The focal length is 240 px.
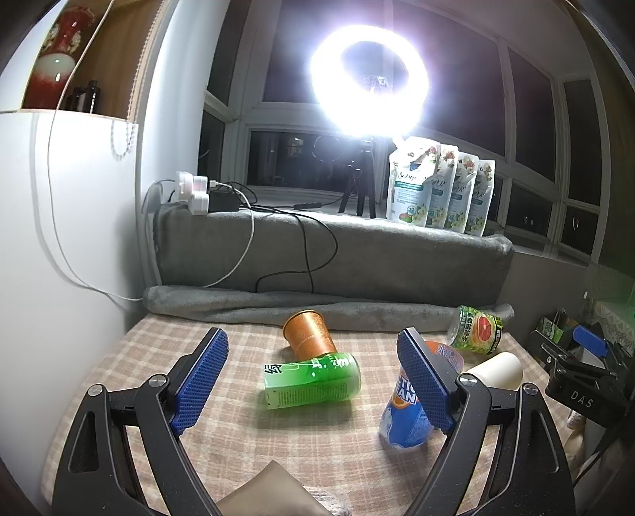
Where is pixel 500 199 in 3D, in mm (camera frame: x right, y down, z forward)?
(1185, -405, 1173)

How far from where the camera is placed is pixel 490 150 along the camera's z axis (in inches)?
42.29

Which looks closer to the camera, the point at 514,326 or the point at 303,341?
the point at 303,341

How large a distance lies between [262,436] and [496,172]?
162.9 cm

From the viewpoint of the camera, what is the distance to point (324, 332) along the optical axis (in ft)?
1.16

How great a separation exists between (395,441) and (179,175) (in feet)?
1.73

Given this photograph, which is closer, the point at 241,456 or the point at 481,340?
the point at 241,456

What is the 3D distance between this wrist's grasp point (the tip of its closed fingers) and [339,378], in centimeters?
17.1

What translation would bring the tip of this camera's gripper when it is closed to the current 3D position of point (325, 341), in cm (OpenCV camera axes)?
(1.8, 7.5, 20.6)

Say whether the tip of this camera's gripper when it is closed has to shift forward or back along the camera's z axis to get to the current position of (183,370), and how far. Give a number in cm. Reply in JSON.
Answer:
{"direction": "back", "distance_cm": 5.5}

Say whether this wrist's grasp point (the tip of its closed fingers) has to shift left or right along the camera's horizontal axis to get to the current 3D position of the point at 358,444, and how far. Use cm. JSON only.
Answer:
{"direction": "right", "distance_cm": 5.4}

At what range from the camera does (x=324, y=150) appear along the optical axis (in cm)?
112.7

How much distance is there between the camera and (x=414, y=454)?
0.20 metres

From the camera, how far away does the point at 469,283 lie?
483 millimetres

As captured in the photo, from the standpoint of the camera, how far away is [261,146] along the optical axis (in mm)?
1109

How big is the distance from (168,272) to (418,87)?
70.5 centimetres

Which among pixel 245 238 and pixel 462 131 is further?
pixel 462 131

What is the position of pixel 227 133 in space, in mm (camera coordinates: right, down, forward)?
(-402, -615, 988)

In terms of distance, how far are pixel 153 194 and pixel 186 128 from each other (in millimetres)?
243

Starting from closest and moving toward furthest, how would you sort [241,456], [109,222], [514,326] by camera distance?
[241,456] → [109,222] → [514,326]

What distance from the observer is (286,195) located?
1.17m

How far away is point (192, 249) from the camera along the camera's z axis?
0.45 m

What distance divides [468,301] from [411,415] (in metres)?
0.41

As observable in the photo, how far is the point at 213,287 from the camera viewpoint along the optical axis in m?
0.46

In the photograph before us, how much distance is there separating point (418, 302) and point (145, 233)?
0.61 meters

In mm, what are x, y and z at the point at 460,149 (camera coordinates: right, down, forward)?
(822, -636, 1076)

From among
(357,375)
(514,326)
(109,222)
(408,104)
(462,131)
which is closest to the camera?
(357,375)
